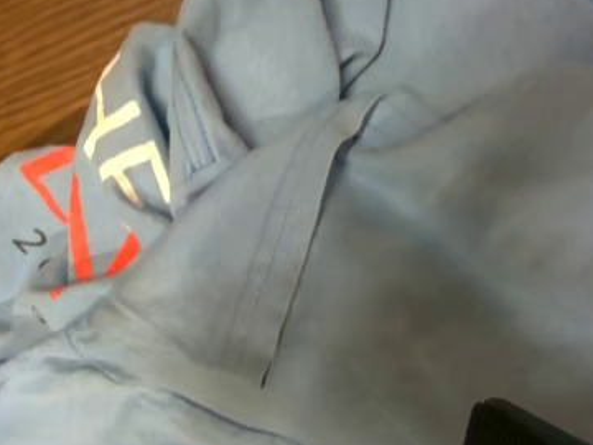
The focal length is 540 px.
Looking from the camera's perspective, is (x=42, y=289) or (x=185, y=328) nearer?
(x=185, y=328)

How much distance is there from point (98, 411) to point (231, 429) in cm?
5.8

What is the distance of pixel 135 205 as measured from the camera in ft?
0.621

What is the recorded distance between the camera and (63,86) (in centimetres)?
22.2

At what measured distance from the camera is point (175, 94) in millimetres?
178

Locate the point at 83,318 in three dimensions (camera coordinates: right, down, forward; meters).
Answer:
(-0.083, 0.038, 0.199)

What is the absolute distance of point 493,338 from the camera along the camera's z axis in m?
0.183

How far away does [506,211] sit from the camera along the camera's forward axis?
0.181 metres

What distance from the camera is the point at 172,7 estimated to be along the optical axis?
211mm

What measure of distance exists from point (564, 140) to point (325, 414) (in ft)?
0.384

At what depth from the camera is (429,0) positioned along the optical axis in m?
0.197

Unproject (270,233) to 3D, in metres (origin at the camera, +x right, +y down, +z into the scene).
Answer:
(-0.009, 0.004, 0.181)

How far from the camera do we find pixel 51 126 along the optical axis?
225 millimetres

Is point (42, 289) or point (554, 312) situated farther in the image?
point (42, 289)

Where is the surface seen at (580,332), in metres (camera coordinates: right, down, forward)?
(0.085, 0.033, 0.175)

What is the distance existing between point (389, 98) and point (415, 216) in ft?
0.141

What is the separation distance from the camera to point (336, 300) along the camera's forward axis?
18.5 centimetres

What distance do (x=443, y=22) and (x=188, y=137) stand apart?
0.099m

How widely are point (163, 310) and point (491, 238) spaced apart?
0.112 metres

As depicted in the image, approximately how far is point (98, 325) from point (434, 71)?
154 mm

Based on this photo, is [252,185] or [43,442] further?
[43,442]
